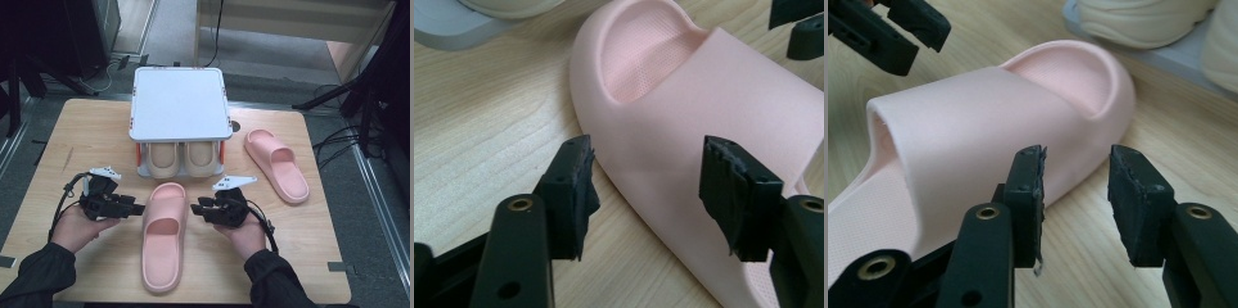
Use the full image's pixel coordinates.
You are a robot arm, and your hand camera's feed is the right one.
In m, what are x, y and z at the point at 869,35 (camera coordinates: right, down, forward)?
(-0.100, -0.073, 0.178)

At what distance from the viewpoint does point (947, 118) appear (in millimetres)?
130

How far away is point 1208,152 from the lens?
152 millimetres

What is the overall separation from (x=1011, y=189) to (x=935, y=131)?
66mm

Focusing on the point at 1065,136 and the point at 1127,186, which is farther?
the point at 1065,136

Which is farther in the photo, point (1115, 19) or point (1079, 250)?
point (1115, 19)

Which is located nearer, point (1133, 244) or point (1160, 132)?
point (1133, 244)

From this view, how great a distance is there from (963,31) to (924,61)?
0.051 m

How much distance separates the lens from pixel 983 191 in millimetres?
121

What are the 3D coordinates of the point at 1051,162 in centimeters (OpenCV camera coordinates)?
(1.0, 0.4, 14.2)

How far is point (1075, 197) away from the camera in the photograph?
0.164m

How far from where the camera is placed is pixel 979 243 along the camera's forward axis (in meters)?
0.062

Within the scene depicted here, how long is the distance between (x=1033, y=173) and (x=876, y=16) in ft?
0.541

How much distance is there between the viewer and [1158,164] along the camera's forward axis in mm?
158

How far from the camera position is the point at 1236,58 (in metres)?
0.129

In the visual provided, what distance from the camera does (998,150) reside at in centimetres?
12.4

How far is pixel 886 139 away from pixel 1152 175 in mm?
163
